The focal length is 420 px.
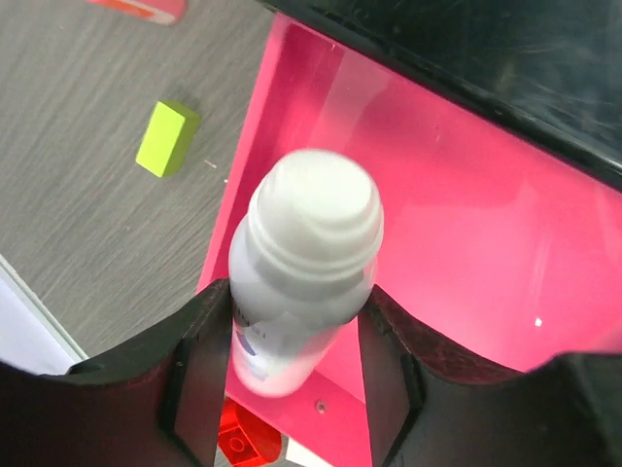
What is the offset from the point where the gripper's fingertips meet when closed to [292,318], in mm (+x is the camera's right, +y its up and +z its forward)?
(1, -4, -38)

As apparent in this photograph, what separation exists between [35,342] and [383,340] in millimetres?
509

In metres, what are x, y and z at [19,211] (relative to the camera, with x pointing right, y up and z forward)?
(-0.275, 0.021, 0.386)

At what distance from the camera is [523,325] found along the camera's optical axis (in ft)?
0.568

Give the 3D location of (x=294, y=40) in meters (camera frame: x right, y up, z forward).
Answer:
(-0.005, 0.060, 0.130)

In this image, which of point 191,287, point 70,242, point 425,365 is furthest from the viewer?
point 70,242

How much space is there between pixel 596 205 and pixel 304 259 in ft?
0.356

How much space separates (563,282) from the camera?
0.521 ft

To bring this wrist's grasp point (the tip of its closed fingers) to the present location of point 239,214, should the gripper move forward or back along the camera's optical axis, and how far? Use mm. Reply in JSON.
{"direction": "forward", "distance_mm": 28}

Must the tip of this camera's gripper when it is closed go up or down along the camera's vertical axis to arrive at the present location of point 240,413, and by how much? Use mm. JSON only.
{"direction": "down", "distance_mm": 126}

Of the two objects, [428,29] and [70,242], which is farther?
[70,242]

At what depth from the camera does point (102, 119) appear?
0.335 m

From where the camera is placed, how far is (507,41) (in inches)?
3.55

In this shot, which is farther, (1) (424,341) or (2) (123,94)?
(2) (123,94)

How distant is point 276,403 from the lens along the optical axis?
0.747ft

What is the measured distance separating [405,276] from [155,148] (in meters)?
0.211

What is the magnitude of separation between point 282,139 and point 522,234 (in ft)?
0.320

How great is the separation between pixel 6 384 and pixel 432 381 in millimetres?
51

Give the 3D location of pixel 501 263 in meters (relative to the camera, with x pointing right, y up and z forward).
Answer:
(0.074, -0.012, 0.165)

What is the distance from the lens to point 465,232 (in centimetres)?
16.4

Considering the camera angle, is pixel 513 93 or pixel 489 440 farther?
pixel 513 93

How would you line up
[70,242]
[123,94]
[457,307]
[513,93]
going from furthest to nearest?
[70,242] > [123,94] > [457,307] > [513,93]

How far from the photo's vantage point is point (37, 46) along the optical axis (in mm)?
334

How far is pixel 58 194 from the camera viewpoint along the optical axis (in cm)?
36.8

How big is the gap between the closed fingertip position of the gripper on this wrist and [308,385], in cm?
11.5

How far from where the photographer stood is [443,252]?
0.171m
